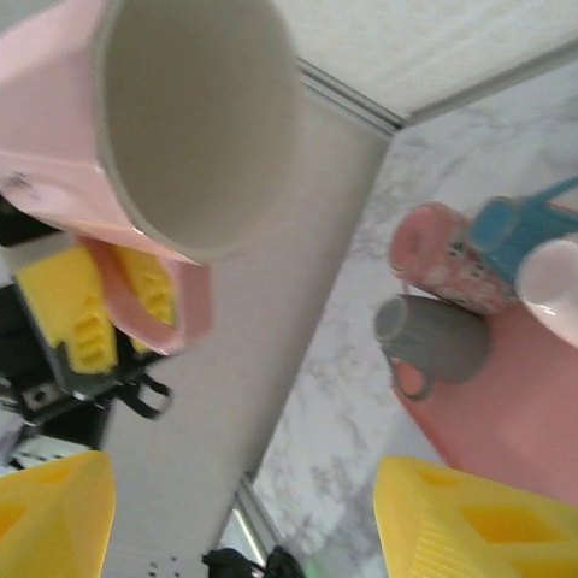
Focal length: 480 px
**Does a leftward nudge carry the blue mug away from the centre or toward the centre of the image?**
toward the centre

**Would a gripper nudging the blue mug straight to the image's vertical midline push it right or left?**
left

